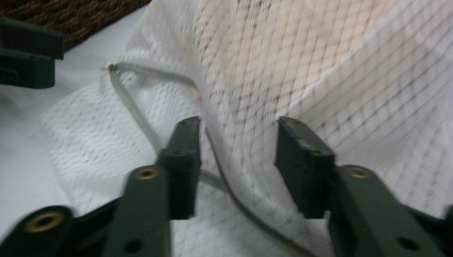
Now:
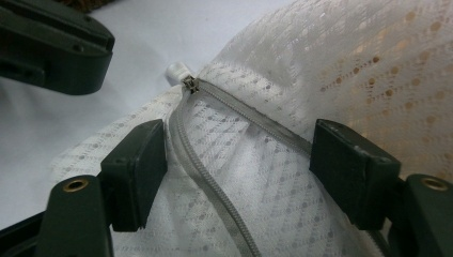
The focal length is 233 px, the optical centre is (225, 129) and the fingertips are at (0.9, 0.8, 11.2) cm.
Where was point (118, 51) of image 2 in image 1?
[75, 61]
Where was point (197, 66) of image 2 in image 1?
[115, 58]
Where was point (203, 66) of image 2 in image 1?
[118, 57]
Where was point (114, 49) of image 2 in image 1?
[67, 59]
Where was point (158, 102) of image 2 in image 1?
[95, 81]
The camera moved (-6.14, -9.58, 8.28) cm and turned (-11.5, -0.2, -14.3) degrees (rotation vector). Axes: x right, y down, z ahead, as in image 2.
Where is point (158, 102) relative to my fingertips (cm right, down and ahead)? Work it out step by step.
Match in image 1: (95, 81)
Lens distortion: small
Without the rotation = (95, 81) rotated by (11.5, 0.2, 14.3) degrees = (109, -4)
Shift in y = -4 − 102 = -106 px
Pixels from centre = -4 − 129 = -133 px
Depth = (focal length × move down − pixels from centre × move ahead) / shift = (233 × (-9.58) − (-133) × 8.28) / (-106) = (-2232.14 − (-1101.24)) / (-106) = -1130.9 / (-106) = 10.7 cm
Right of the camera = (x − centre x) × depth / focal length = (158 − 225) × 10.7 / 233 = -3.1 cm
Down from the camera = (y − centre y) × depth / focal length = (102 − 129) × 10.7 / 233 = -1.2 cm
Offset = (right, down, depth) − fingertips = (-3.1, -1.2, 10.7) − (0.9, 0.8, 11.2) = (-4.0, -2.0, -0.5) cm
Would the fingertips close on that exact spot? no
